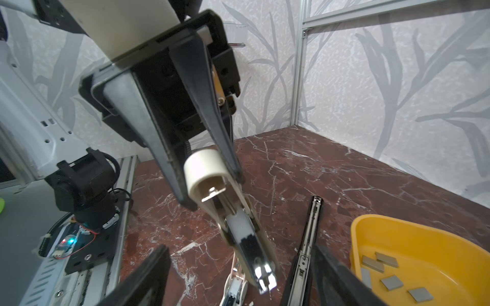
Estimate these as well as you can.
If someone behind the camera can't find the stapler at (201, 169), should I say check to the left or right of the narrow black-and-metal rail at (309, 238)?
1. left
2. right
1.
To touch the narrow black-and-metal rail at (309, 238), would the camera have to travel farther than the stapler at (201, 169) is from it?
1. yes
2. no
1.
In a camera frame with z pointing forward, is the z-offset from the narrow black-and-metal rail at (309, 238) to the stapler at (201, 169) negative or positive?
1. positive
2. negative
2.
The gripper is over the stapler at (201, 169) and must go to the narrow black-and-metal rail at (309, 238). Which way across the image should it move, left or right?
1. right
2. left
1.
